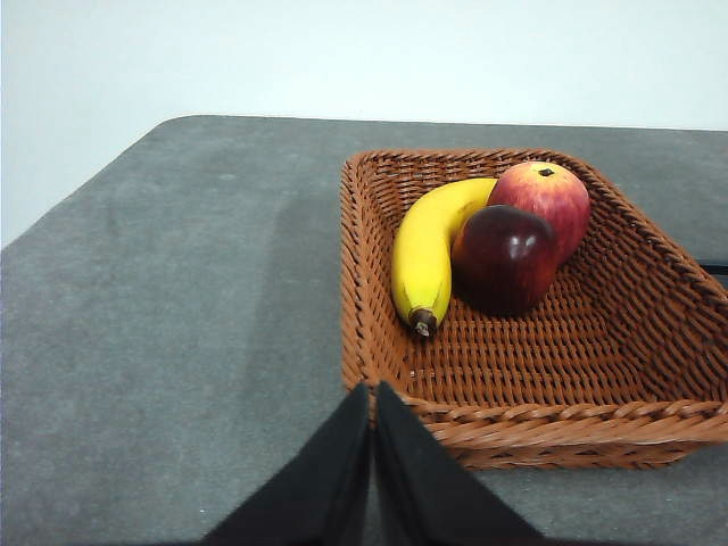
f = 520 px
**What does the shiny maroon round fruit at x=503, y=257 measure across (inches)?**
about 2.4 inches

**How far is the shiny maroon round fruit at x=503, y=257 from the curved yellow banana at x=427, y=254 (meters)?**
about 0.045 meters

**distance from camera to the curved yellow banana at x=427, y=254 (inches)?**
about 12.3 inches

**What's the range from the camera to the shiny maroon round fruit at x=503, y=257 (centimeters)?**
about 30.2 centimeters

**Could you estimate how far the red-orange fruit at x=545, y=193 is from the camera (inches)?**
about 13.4 inches

